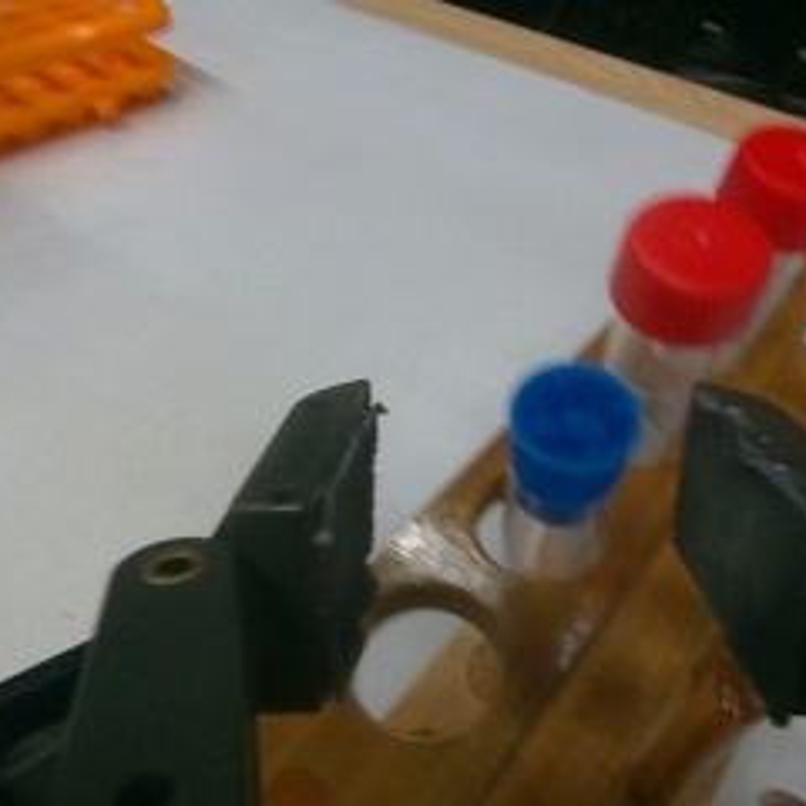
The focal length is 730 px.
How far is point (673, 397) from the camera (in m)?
0.095
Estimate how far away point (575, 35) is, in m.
1.539
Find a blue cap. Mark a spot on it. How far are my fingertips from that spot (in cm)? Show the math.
Where the fingertips would meet: at (513, 444), depth ~ 11.2 cm
Blue cap: at (572, 404), depth ~ 9.2 cm
Ahead = object depth - fingertip depth = 9.2 - 11.2 = -2.0 cm
Right of the fingertips ~ 0.6 cm
Down from the fingertips ~ -0.6 cm
Straight-line distance = sqrt(ahead**2 + right**2 + down**2) = sqrt((-2.0)**2 + 0.6**2 + (-0.6)**2) = 2.2 cm
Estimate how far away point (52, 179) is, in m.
0.347
